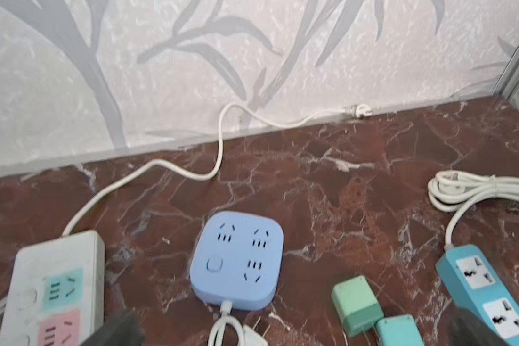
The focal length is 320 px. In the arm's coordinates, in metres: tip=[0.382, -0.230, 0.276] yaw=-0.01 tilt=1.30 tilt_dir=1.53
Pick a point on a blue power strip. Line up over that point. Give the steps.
Blue power strip: at (476, 288)
Going straight down, the gripper lands: below the image
Offset right in the image ~ 0.236 m
Offset up in the image ~ 0.130 m
Image right, in the arm's axes = (cos(yaw), sin(yaw)) = (cos(-0.01), sin(-0.01)) = (1.000, -0.010)
Image up, in the arm's axes = (-sin(yaw), cos(yaw)) = (0.010, 1.000)
Move = offset right * image right + offset up * image up = 0.236 * (1.000, -0.010) + 0.130 * (0.010, 1.000) = (0.237, 0.128) m
New position = tip + move = (0.382, -0.230) + (0.237, 0.128) = (0.619, -0.102) m
Distance to move = sqrt(0.237**2 + 0.128**2) = 0.269 m
Lined up already (within 0.02 m)? 0.269 >= 0.02, so no
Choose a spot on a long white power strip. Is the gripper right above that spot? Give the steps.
Long white power strip: at (55, 298)
Going straight down, the gripper lands: below the image
Offset right in the image ~ -0.212 m
Offset up in the image ~ 0.108 m
Image right, in the arm's axes = (cos(yaw), sin(yaw)) = (cos(-0.01), sin(-0.01)) = (1.000, -0.010)
Image up, in the arm's axes = (-sin(yaw), cos(yaw)) = (0.010, 1.000)
Move = offset right * image right + offset up * image up = -0.212 * (1.000, -0.010) + 0.108 * (0.010, 1.000) = (-0.211, 0.110) m
New position = tip + move = (0.382, -0.230) + (-0.211, 0.110) = (0.171, -0.120) m
Distance to move = sqrt((-0.211)**2 + 0.110**2) = 0.238 m
Lined up (within 0.02 m)? 0.238 >= 0.02, so no
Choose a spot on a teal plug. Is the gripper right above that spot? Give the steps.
Teal plug: at (401, 343)
Going straight down, the gripper lands: below the image
Offset right in the image ~ 0.135 m
Offset up in the image ~ 0.076 m
Image right, in the arm's axes = (cos(yaw), sin(yaw)) = (cos(-0.01), sin(-0.01)) = (1.000, -0.010)
Image up, in the arm's axes = (-sin(yaw), cos(yaw)) = (0.010, 1.000)
Move = offset right * image right + offset up * image up = 0.135 * (1.000, -0.010) + 0.076 * (0.010, 1.000) = (0.136, 0.075) m
New position = tip + move = (0.382, -0.230) + (0.136, 0.075) = (0.518, -0.155) m
Distance to move = sqrt(0.136**2 + 0.075**2) = 0.155 m
Lined up (within 0.02 m)? 0.155 >= 0.02, so no
